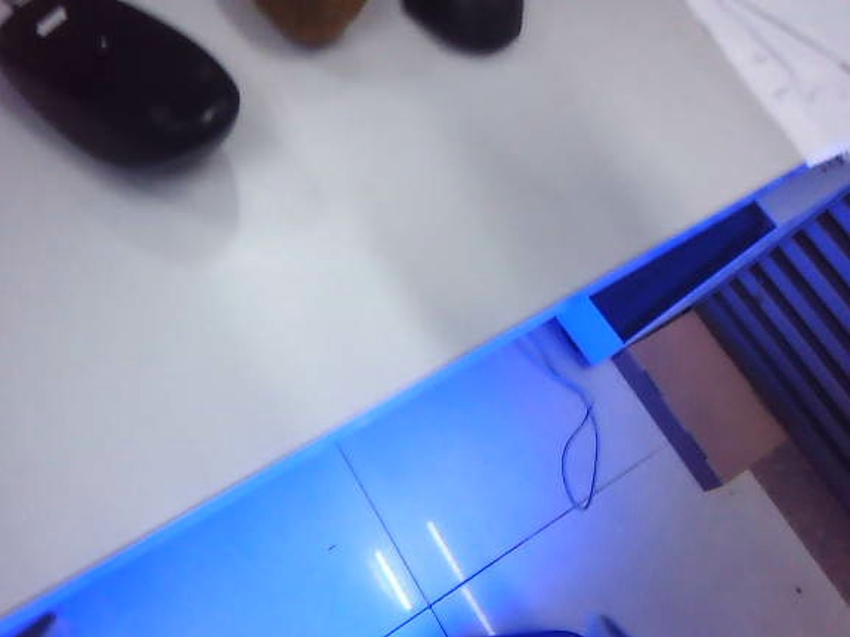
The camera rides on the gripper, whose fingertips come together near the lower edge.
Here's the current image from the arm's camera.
**In the wrist camera image, what side-to-side and up-down translation aligns the tool tip with the upside-down mouse at column 119, row 98 (centimeters)? No need to be exact. Write numbers in words.**
ten centimetres left, four centimetres up

**How much farther forward along the tool axis is the upside-down mouse at column 119, row 98 than the fingertips (centimeters)? No need to be exact. Write numbers in words.**
twenty-one centimetres

